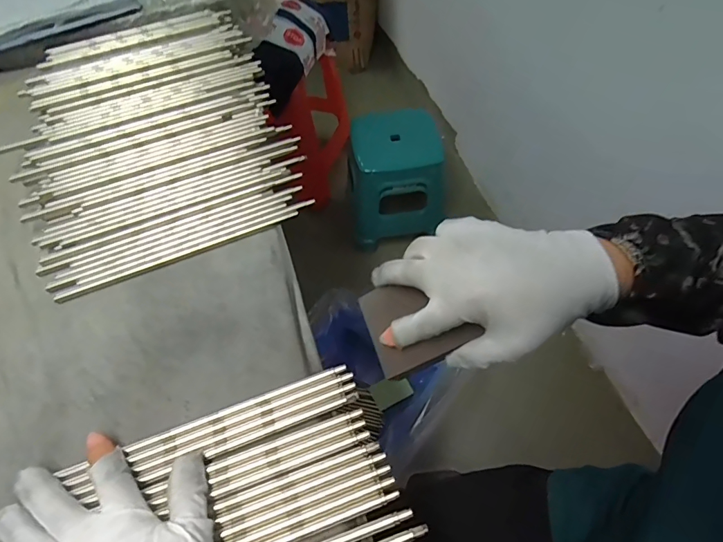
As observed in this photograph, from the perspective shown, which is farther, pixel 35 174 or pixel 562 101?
pixel 562 101

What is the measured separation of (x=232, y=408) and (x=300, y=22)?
115.0 centimetres

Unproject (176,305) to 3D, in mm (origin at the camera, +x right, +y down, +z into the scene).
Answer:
(-160, 30, 367)

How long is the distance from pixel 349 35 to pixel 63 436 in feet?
6.38

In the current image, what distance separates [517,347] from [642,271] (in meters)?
0.09

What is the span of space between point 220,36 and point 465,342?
0.48 meters

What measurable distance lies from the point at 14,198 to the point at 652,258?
578mm

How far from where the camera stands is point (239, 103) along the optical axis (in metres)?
0.47

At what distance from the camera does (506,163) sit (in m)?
1.41

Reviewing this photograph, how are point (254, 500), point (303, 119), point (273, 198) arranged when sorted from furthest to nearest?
point (303, 119), point (273, 198), point (254, 500)

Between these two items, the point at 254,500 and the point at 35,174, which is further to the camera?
the point at 35,174

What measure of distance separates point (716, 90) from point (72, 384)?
3.835 feet

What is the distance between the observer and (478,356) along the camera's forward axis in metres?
0.28

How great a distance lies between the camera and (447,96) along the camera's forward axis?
1521 mm

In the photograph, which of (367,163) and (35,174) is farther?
(367,163)

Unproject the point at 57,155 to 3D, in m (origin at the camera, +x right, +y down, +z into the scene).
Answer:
(-0.315, -0.120, 0.439)

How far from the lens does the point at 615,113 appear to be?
39.32 inches

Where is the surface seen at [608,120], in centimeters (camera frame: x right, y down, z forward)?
(60.5, -36.8, 103.8)

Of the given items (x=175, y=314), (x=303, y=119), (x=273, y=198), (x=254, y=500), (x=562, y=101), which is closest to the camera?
(x=254, y=500)

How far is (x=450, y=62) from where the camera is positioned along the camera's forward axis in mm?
1389

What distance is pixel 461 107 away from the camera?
145.3 cm

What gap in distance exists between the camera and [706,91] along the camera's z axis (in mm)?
872

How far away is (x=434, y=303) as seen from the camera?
28.0 centimetres
